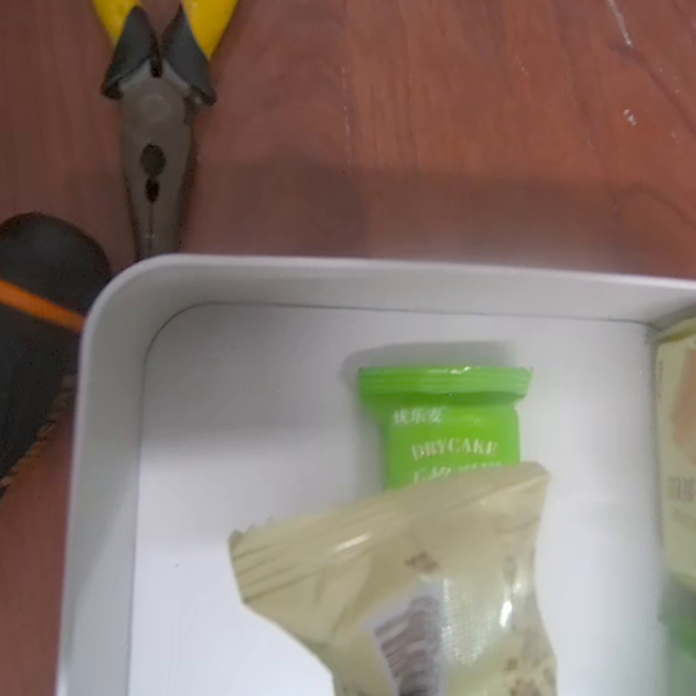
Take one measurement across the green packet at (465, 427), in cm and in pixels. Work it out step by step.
Actual size ≈ 4.2 cm
Edges: (380, 427), (518, 427)
Size in pixels = 518 − 380 = 138 px
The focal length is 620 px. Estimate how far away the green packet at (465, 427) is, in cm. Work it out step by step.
Depth = focal length × actual size / size in pixels = 620 × 4.2 / 138 = 18.9 cm
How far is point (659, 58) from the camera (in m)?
0.232
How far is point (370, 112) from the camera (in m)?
0.215
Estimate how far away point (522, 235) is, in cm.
21.8
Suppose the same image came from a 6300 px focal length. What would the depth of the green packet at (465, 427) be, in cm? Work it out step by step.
Depth = focal length × actual size / size in pixels = 6300 × 4.2 / 138 = 191.7 cm
